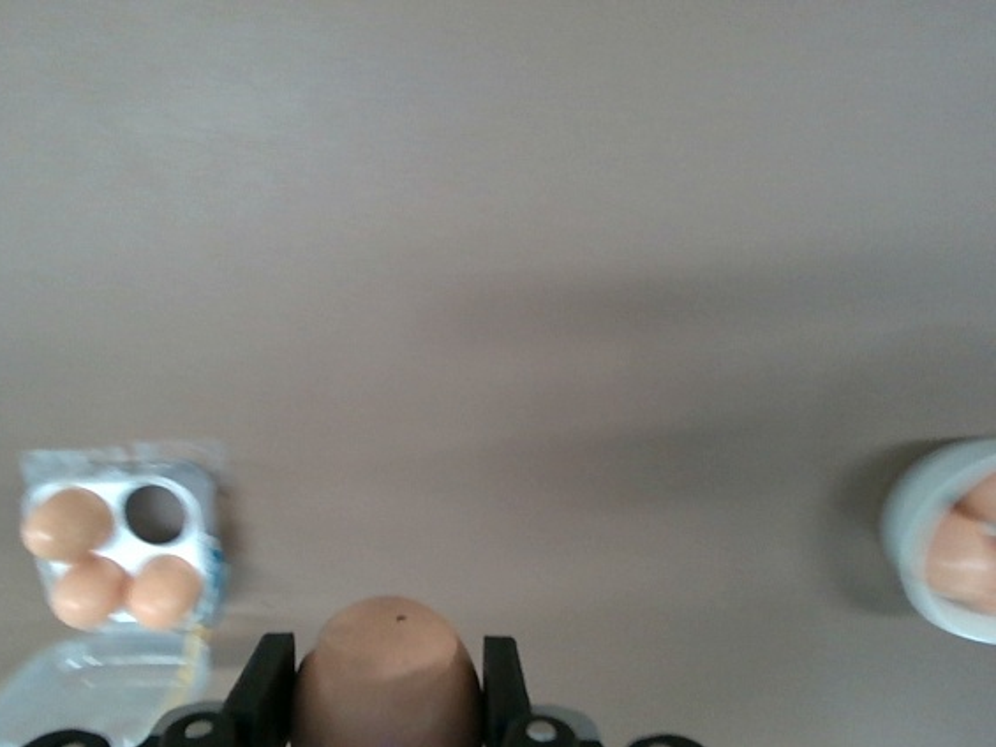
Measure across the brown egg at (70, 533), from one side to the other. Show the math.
True size ≈ 3.8 cm
Opposite edges: (49, 497), (83, 554)
Size in the image = sqrt((83 - 49)^2 + (554 - 497)^2) = 66 px
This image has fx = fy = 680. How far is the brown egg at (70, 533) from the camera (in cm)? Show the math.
Distance = focal length * true size / size in the image = 680 * 3.8 / 66 = 39.2 cm
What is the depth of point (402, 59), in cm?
34.3
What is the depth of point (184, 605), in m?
0.399
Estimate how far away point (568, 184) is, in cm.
35.7
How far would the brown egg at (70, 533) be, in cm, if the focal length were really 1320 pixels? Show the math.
Distance = focal length * true size / size in the image = 1320 * 3.8 / 66 = 76.0 cm
